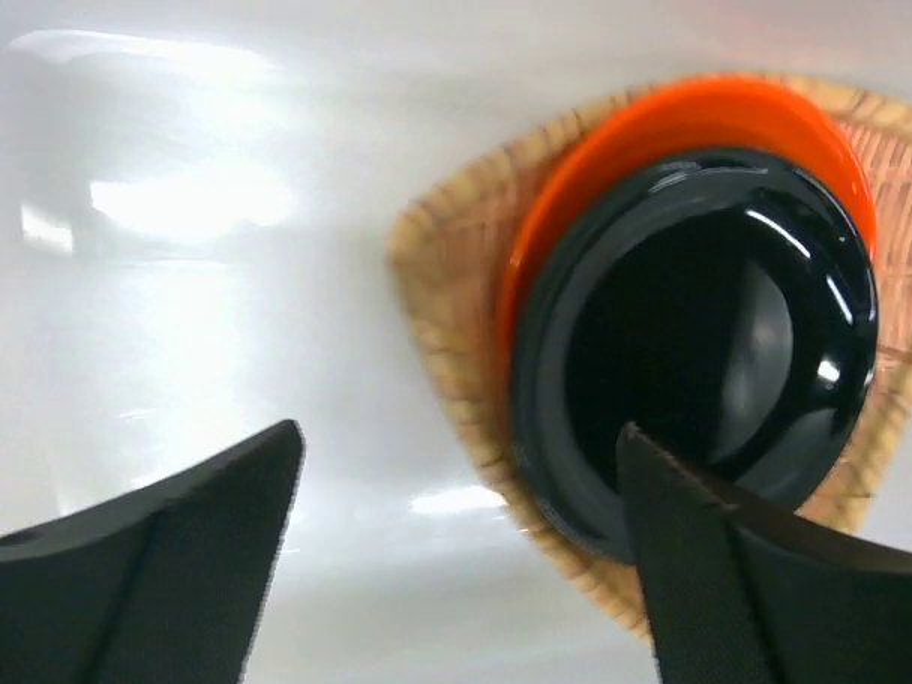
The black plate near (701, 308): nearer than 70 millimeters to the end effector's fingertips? no
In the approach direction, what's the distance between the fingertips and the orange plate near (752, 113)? 11.0 centimeters
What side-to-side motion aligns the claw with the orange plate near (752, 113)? 9.7 centimeters right
